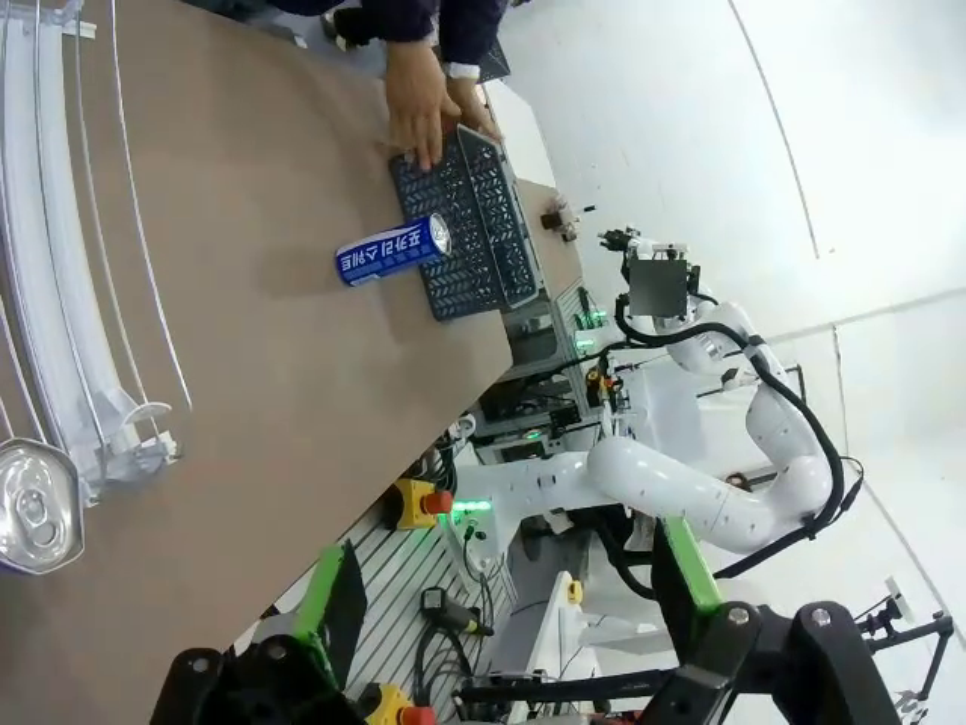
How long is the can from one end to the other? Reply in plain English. 14.2 cm.
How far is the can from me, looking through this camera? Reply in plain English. I'd say 59.7 cm.
